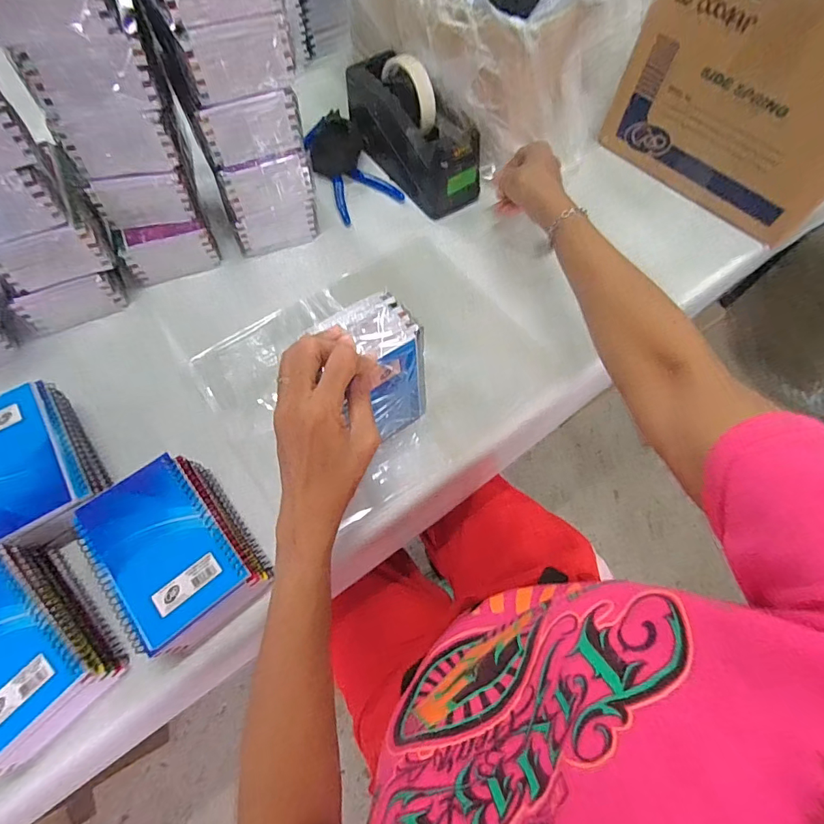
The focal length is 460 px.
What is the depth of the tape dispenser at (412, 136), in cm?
58.0
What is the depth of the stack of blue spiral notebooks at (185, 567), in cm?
38.6
